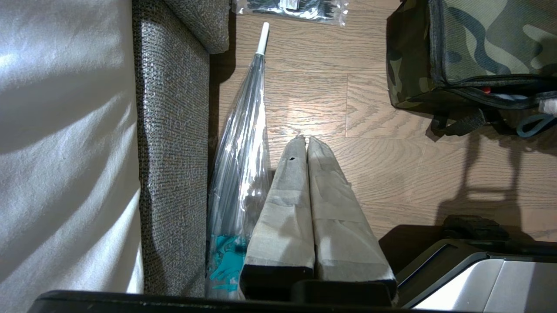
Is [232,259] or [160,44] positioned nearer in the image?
[160,44]

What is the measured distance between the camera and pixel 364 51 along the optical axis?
580 millimetres

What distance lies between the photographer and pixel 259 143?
552 millimetres

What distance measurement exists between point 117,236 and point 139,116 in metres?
0.11

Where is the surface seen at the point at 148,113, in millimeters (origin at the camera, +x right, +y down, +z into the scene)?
(-127, -48, 278)

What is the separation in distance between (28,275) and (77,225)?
3.8cm

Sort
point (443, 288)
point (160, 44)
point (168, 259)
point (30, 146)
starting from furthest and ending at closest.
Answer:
point (443, 288)
point (168, 259)
point (160, 44)
point (30, 146)

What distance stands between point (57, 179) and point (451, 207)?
64.7 cm

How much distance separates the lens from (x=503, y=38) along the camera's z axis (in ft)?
1.31

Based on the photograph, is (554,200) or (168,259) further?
(554,200)

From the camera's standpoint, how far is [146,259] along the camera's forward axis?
28.6 centimetres

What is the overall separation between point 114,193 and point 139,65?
127mm

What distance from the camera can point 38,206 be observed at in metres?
0.15

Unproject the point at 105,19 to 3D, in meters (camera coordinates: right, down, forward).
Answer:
(-0.130, -0.108, 0.212)

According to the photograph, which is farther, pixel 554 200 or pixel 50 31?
pixel 554 200

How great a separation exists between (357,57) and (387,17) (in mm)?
100

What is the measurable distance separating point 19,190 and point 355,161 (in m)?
0.53

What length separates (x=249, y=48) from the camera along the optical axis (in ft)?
1.93

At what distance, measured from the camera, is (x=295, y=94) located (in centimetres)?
58.8

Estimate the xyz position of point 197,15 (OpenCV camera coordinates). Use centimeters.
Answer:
(-9.3, -17.2, 32.8)

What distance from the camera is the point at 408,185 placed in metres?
0.58

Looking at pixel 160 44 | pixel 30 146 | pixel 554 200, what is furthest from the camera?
pixel 554 200

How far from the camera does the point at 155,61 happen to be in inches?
11.01
